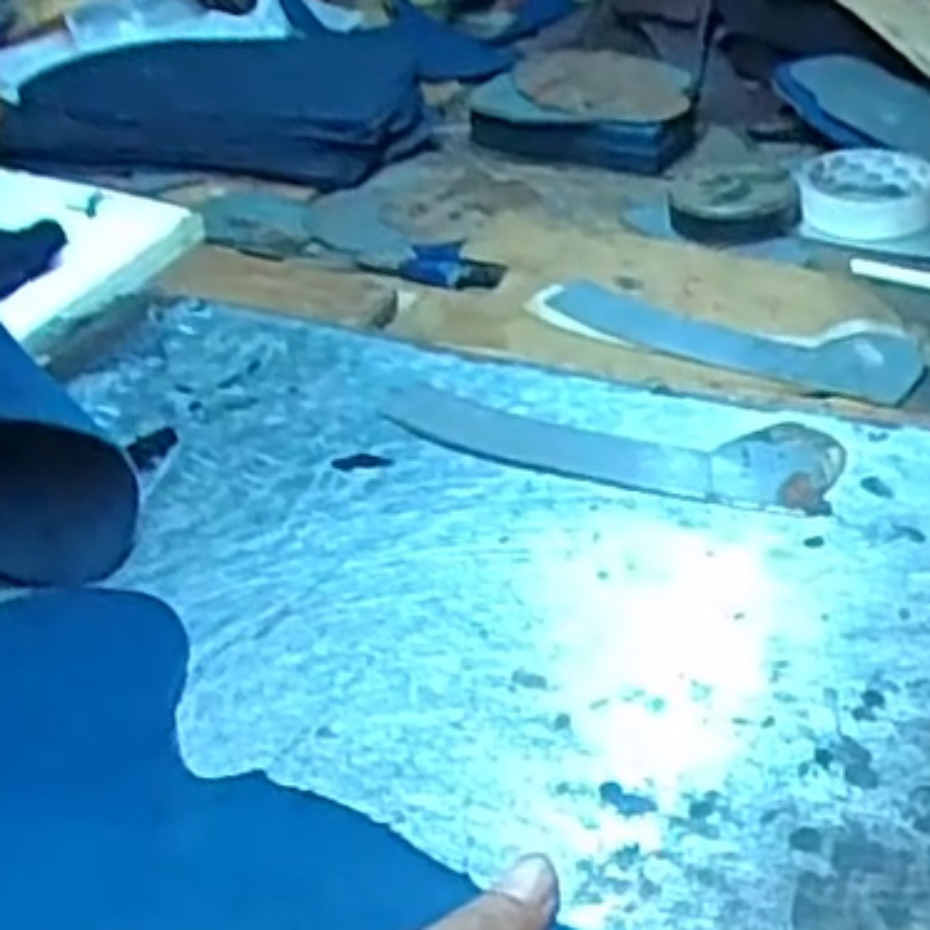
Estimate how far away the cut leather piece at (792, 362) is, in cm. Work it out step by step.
Endpoints: (538, 304), (924, 372)
Real size ≈ 20.7 cm
Apparent size = √((924 − 538)² + (372 − 304)²) = 392 px
Focal length ≈ 1440 px
Depth = focal length × real size / apparent size = 1440 × 20.7 / 392 = 76.0 cm
